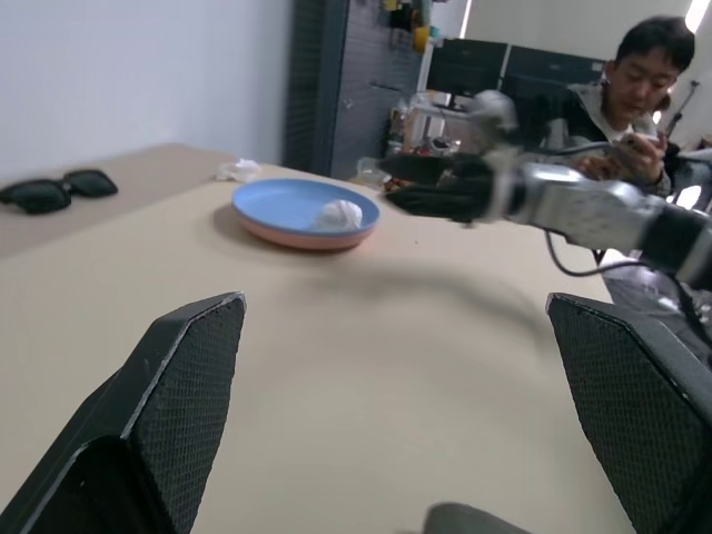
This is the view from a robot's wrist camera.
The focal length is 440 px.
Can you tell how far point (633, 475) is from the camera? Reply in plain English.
The range from the camera to point (633, 475) is 7.0 cm.

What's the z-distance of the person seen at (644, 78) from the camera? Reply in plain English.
Seen from the camera, the person seen at (644, 78) lies at a depth of 106.0 cm.

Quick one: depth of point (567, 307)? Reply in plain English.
The distance between the lens and point (567, 307) is 9.1 cm.

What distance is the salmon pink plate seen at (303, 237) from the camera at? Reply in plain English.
The distance between the lens and the salmon pink plate seen at (303, 237) is 49.3 cm.

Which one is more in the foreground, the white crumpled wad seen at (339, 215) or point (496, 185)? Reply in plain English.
In this photo, of the white crumpled wad seen at (339, 215) and point (496, 185), the one closer to the camera is point (496, 185).

